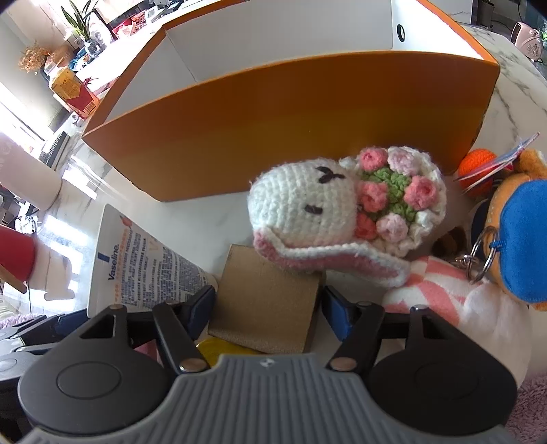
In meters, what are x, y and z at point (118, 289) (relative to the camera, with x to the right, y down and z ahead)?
(-0.074, 0.029, 0.109)

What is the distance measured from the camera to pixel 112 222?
4.40 inches

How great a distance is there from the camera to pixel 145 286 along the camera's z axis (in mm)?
126

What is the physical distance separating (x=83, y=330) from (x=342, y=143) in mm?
174

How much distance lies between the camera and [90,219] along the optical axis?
28.6 centimetres

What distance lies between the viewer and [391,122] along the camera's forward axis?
138mm

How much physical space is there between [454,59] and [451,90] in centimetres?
2.2

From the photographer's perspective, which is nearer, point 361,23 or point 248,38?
point 361,23

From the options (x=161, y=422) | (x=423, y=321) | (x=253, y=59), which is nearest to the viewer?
(x=161, y=422)

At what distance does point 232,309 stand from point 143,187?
167mm

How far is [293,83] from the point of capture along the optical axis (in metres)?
0.12

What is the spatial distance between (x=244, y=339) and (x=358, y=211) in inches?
3.31

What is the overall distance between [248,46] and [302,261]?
0.994 ft

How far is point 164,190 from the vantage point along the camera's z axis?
229 millimetres

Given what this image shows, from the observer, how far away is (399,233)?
0.12 meters

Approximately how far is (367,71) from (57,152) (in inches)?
24.49

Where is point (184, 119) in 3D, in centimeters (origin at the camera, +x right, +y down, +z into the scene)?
(-5.4, -7.0, 14.5)

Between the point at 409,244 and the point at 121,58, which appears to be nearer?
the point at 409,244

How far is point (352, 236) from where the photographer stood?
0.399 feet

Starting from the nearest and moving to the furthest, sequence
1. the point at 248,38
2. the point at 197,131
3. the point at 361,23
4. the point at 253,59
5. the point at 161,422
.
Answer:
the point at 161,422 → the point at 197,131 → the point at 361,23 → the point at 248,38 → the point at 253,59

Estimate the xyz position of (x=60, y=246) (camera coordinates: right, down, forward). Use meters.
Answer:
(-0.315, 0.023, 0.291)

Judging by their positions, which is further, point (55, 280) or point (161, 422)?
point (55, 280)

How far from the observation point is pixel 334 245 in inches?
4.66
